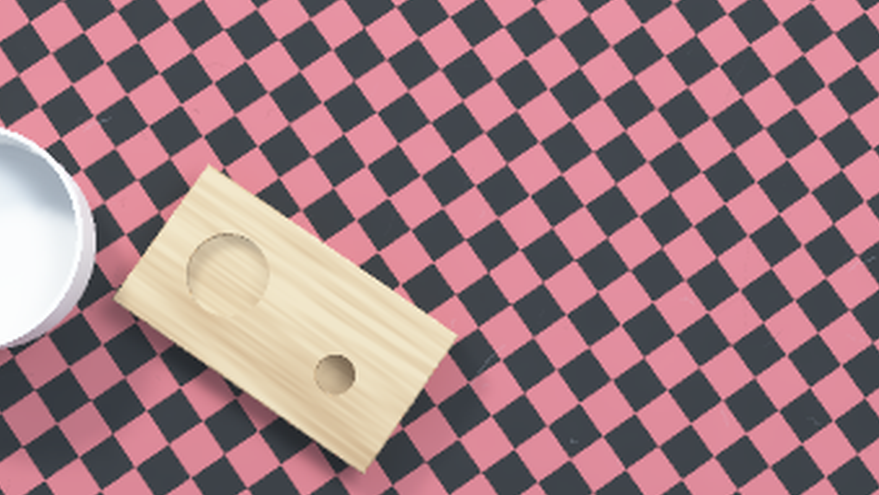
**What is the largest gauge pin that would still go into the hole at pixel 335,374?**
About 1.3 cm.

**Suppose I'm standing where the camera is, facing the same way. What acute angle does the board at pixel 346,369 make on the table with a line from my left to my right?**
About 34°.

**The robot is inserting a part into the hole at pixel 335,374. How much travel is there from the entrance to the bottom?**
About 0.7 cm.

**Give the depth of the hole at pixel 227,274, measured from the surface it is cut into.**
About 0.3 cm.

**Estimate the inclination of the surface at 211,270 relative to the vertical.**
About 90°.

